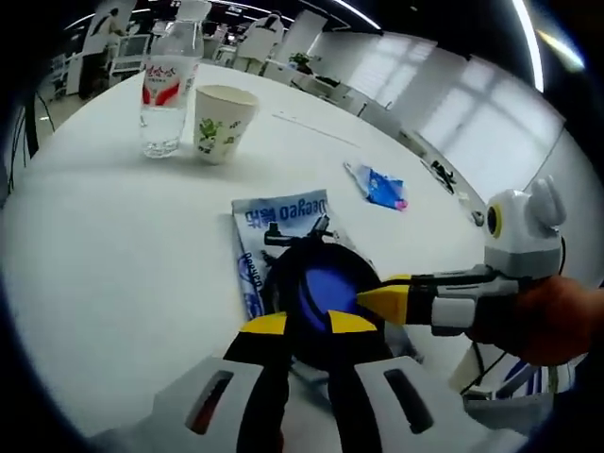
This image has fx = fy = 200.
1. Is the distance from the camera to pixel (228, 220) smaller than the distance from the camera to pixel (247, 196)? Answer yes or no.
Yes
2. Does pixel (253, 108) sit beyond the 7 cm mark from the camera? Answer yes or no.
Yes
3. Compared with pixel (218, 77), is pixel (420, 156) closer to the camera? Answer yes or no.
No
4. How far does pixel (210, 270) sit from pixel (420, 156)? Roughly is fine.
278 cm
5. Could you work out the distance between pixel (426, 75) and pixel (228, 220)? Roughly is fine.
363 cm
6. farther from camera: pixel (426, 75) or pixel (210, 270)?
Pixel (426, 75)
7. Tell me how far it is between pixel (218, 77) and pixel (247, 196). Roughly is fine.
58 cm
